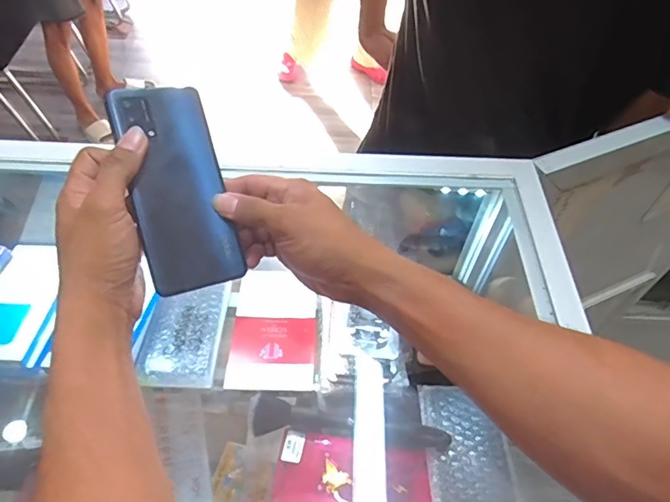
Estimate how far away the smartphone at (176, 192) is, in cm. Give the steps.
Edges: (144, 87), (200, 288)
True size across the line of sight ~ 15.8 cm
Size in the image = sqrt((200 - 144)**2 + (288 - 87)**2) = 209 px
Focal length ~ 500 px
Distance = focal length * true size / size in the image = 500 * 15.8 / 209 = 37.8 cm
